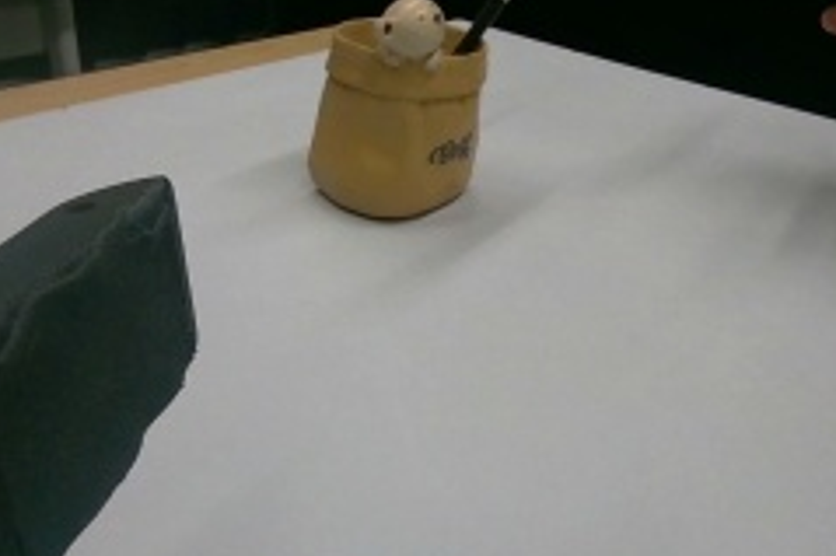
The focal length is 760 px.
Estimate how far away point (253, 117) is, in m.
0.459
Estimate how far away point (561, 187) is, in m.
0.426
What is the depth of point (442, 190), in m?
0.367
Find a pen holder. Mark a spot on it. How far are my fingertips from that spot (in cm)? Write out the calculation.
Where the fingertips would meet: at (564, 251), depth: about 11.2 cm
Pen holder: at (390, 159), depth: about 34.5 cm
Forward = object depth - fingertip depth = 34.5 - 11.2 = 23.3 cm
Right of the fingertips: about -5.8 cm
Down from the fingertips: about -3.8 cm
Total distance = sqrt(forward^2 + right^2 + down^2) = sqrt(23.3^2 + (-5.8)^2 + (-3.8)^2) = 24.3 cm
